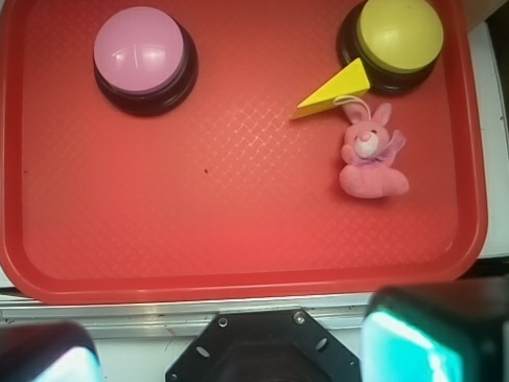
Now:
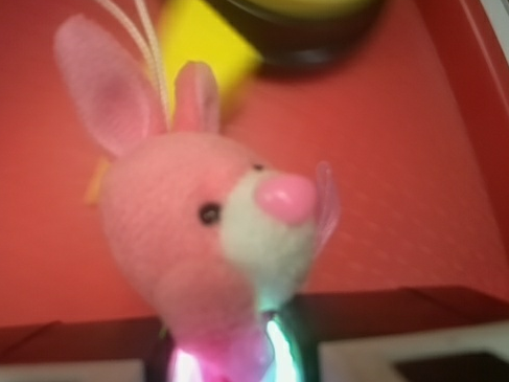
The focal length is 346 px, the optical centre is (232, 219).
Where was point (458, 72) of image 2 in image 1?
[451, 111]
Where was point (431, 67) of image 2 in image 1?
[439, 106]
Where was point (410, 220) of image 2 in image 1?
[409, 169]
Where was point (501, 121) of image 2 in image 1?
[464, 137]
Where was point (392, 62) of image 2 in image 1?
[421, 99]
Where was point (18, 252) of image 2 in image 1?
[246, 130]
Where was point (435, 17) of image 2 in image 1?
[448, 84]
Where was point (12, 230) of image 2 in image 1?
[246, 121]
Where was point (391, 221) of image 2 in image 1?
[400, 166]
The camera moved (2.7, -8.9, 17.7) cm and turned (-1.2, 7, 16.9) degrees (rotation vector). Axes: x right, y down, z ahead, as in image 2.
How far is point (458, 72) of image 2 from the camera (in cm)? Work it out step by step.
Match in image 1: (451, 111)
Lens distortion: too large to triangulate
Estimated depth ≈ 13.9 cm
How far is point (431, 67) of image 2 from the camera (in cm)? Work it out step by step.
Match in image 1: (439, 106)
Lens distortion: too large to triangulate
Estimated depth ≈ 14.2 cm
